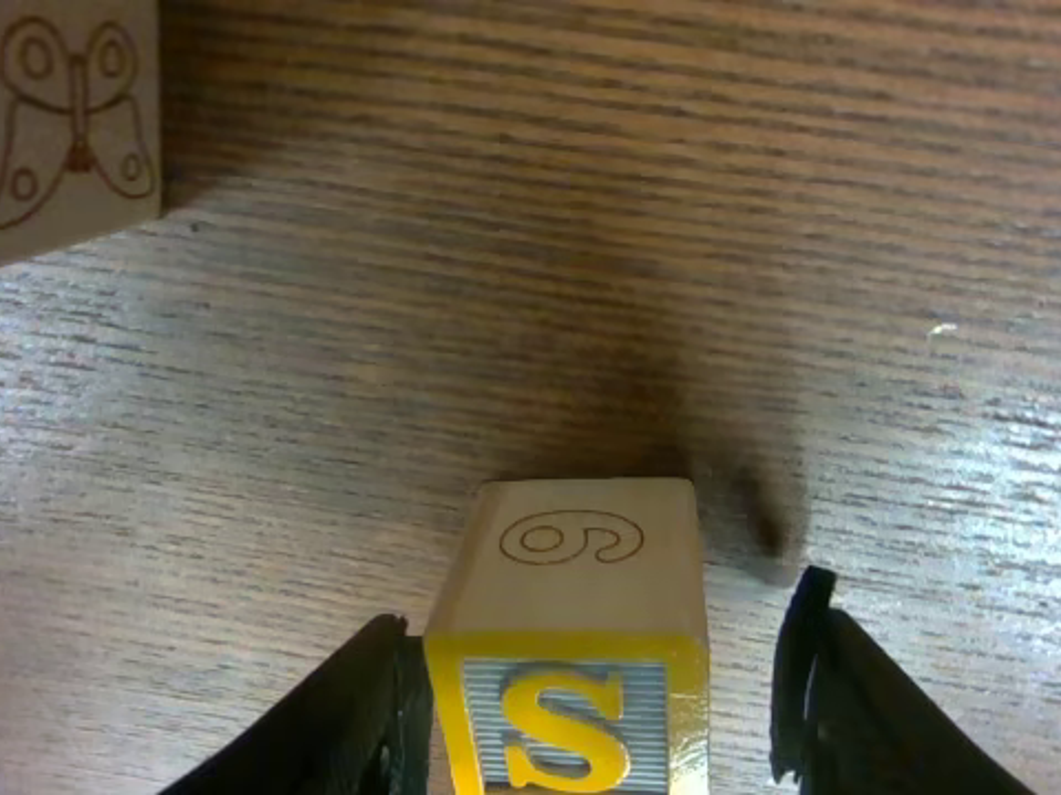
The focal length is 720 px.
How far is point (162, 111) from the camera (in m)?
0.085
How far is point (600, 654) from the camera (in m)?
0.073
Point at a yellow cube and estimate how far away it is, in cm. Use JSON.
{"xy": [566, 628], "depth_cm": 7.5}
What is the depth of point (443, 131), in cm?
8.3
